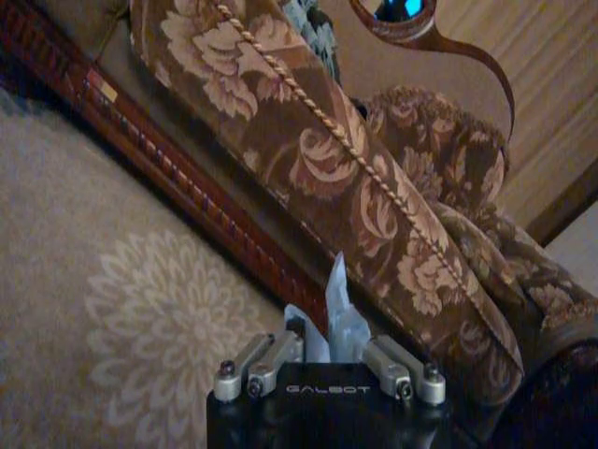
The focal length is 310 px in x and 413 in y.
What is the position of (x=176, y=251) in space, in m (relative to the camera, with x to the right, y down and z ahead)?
(-0.309, 0.041, 0.735)

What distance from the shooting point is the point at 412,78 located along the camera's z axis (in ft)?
4.978

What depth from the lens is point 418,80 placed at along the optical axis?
5.005 feet

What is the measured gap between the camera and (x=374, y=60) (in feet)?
4.760

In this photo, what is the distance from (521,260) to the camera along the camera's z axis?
1241 mm

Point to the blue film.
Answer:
(338,298)

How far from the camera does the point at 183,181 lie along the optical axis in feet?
2.255

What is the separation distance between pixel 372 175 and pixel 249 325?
42.2cm

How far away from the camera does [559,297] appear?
1058 mm

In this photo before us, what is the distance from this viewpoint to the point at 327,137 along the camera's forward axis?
61.4cm

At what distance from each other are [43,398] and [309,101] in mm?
540

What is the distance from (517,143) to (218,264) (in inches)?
97.39

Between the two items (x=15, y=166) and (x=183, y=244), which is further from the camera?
(x=183, y=244)

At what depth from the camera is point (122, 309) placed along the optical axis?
55.5 cm

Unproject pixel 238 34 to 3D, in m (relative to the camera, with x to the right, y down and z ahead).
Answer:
(-0.114, -0.256, 0.532)

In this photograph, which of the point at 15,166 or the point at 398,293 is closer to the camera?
the point at 15,166

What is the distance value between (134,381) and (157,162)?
343 mm
